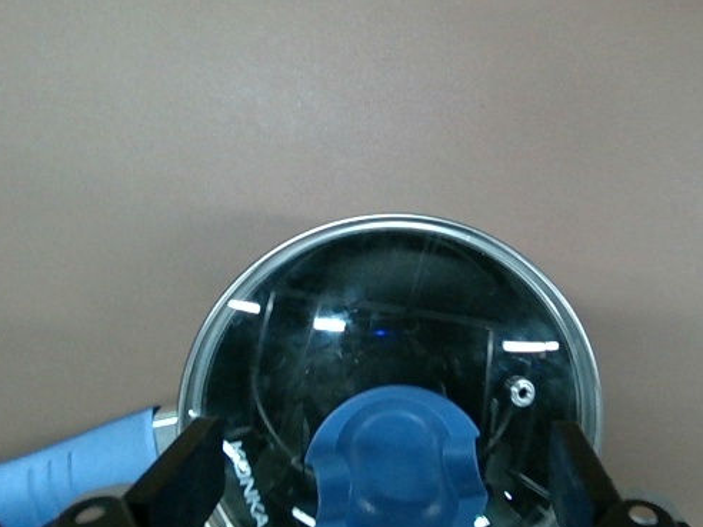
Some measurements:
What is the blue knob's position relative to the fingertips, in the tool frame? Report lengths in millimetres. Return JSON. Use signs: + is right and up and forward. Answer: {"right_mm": 2, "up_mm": -19, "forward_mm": 12}
